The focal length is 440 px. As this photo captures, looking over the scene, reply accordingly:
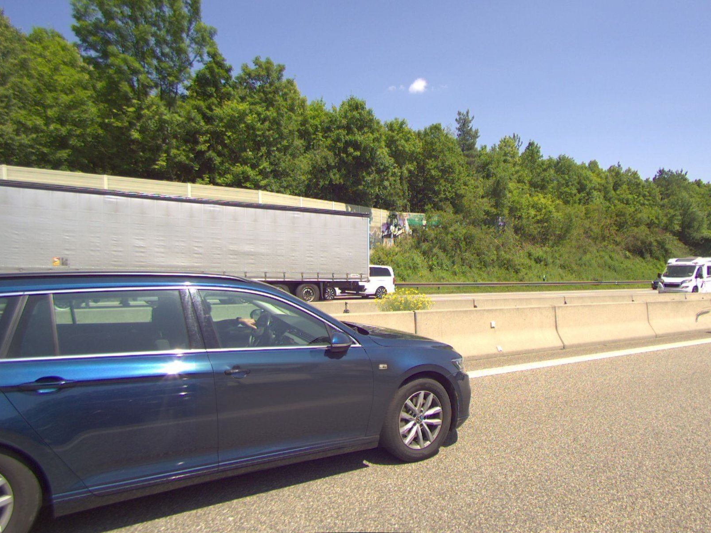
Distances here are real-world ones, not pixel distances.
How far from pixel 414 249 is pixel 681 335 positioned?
2997 centimetres

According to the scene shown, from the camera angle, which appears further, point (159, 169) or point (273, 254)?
point (159, 169)

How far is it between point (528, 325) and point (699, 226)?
3239 inches

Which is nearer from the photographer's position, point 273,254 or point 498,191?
point 273,254

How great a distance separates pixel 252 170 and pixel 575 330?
23.5 meters

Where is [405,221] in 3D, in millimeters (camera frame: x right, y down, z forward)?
(5030, -4385, 44557)

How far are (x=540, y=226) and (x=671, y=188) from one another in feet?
127

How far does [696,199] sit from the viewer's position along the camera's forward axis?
75479 millimetres

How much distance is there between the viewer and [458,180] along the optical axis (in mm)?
47223

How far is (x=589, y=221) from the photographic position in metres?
57.1

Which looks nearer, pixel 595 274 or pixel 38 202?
pixel 38 202

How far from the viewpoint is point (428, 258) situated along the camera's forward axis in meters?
39.6

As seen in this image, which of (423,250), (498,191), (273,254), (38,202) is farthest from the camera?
(498,191)

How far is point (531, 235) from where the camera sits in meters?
54.0

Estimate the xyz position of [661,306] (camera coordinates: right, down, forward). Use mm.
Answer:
(7794, 966, 10974)

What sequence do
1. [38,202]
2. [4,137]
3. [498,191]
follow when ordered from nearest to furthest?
[38,202]
[4,137]
[498,191]

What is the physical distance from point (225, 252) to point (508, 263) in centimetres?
3455

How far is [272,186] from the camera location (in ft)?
95.3

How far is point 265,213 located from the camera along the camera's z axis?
1724cm

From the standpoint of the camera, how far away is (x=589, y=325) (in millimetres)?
9282

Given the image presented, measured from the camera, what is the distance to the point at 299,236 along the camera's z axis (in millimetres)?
18014

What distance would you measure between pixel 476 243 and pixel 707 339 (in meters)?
32.9

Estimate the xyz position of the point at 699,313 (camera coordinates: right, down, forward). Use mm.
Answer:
(9594, 1252, 12003)
